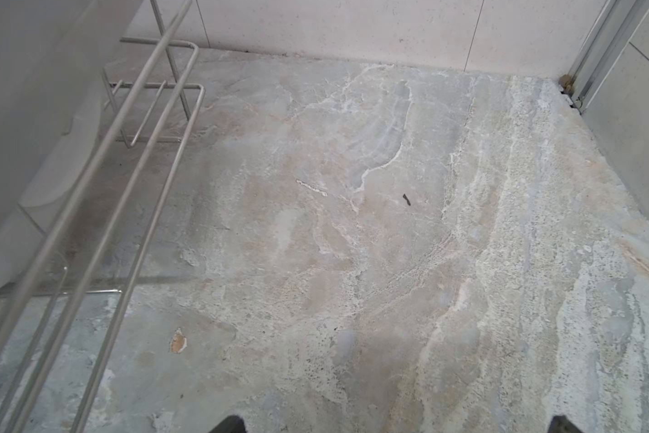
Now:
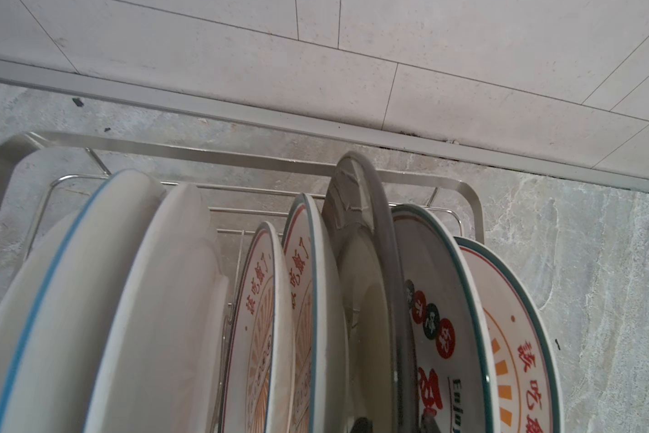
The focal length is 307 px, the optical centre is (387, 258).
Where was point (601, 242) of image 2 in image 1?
[470, 111]
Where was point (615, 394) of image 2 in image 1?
[503, 252]
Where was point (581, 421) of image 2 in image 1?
[446, 286]
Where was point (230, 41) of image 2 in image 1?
out of view
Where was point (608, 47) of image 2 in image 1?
out of view
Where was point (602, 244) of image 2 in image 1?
[472, 113]
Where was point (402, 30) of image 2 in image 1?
out of view
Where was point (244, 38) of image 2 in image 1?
out of view
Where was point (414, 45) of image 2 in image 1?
out of view
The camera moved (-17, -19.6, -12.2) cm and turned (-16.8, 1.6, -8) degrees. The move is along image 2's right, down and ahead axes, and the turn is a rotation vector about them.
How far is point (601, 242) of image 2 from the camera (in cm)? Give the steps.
Same point in image 1: (470, 111)
Lens distortion: small, but non-square pixels can throw off triangulation
Estimated depth ≈ 38.8 cm
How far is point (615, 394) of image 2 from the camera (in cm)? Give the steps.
Same point in image 1: (503, 252)
Lens distortion: small, but non-square pixels can throw off triangulation
Estimated depth ≈ 33.7 cm
